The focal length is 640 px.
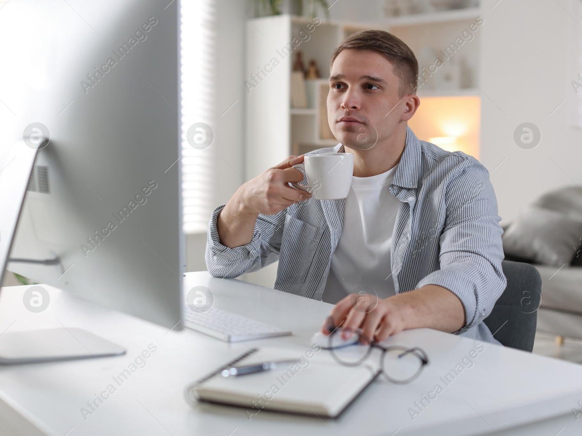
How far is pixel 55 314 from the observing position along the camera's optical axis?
1.19m

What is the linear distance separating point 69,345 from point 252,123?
358cm

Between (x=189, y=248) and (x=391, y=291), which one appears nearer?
(x=391, y=291)

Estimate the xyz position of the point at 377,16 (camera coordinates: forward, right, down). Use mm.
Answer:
(4857, 658, -1527)

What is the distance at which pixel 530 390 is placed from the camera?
2.70ft

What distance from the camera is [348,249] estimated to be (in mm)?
1672

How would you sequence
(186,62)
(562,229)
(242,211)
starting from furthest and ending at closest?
1. (186,62)
2. (562,229)
3. (242,211)

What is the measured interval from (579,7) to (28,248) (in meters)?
3.78

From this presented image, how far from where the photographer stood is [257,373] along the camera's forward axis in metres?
0.84

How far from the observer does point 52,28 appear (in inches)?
36.3

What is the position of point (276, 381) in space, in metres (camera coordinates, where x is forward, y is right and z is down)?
(0.80, -0.02, 0.21)

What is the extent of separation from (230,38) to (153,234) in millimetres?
3800

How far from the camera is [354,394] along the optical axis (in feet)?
2.47

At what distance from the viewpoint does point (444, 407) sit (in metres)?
0.75

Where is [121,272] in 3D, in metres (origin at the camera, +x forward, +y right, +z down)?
(0.87, -0.23, 0.07)

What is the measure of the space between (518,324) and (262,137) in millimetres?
3202

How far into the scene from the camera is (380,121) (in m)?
1.67

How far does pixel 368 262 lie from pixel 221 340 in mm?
694

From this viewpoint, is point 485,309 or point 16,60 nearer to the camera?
point 16,60

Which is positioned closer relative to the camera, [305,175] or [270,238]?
[305,175]

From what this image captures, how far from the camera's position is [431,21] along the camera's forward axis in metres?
4.42

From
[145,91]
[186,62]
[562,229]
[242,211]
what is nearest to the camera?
[145,91]

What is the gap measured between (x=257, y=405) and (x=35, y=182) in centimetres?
51
